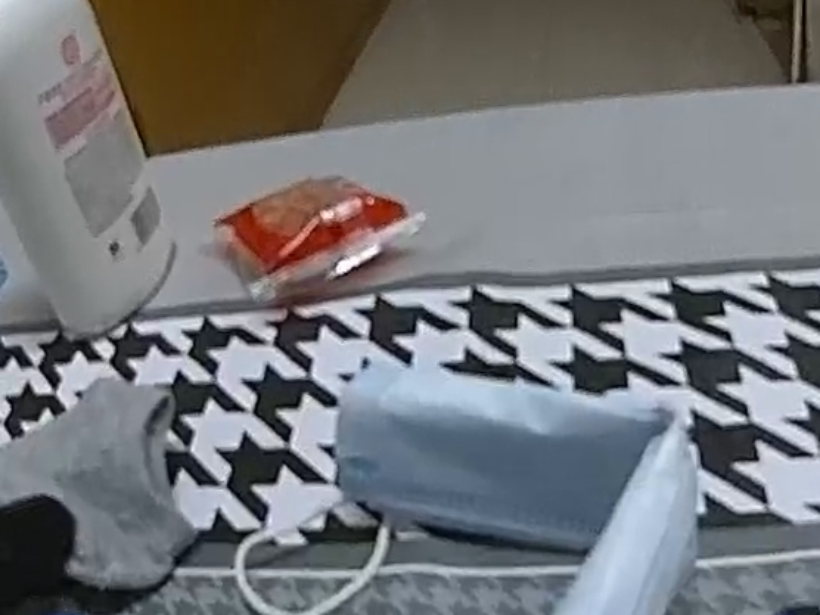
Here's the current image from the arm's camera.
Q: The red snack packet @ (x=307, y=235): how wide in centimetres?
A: 6.7 centimetres
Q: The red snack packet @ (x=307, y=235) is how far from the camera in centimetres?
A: 33.5 centimetres
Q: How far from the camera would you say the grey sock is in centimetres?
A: 25.3 centimetres
